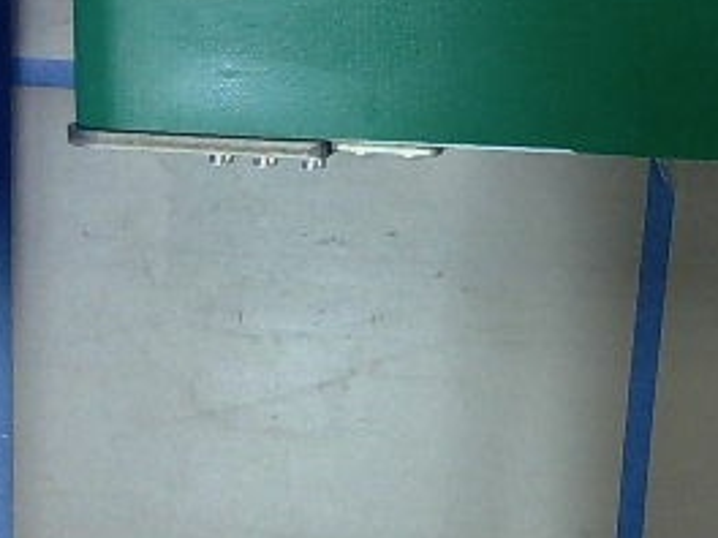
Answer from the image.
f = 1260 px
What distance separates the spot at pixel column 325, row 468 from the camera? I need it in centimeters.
48.8 cm.
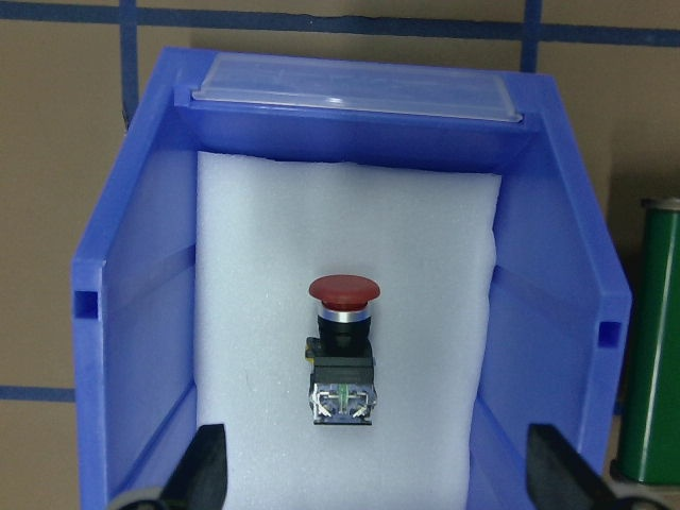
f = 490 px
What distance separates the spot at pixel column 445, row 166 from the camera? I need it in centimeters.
27.5 cm.
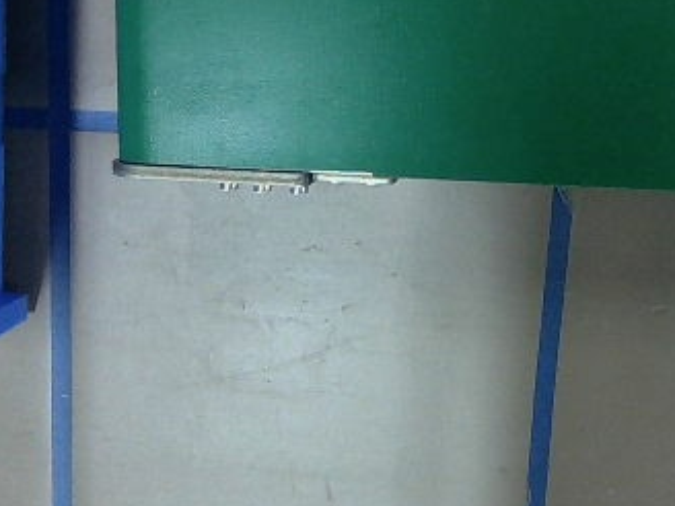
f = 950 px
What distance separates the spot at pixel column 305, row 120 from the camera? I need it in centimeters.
38.3 cm.
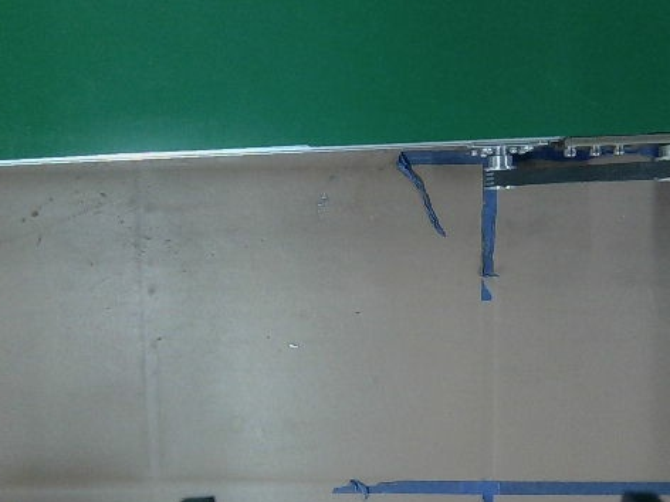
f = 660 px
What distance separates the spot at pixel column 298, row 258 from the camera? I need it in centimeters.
47.6 cm.
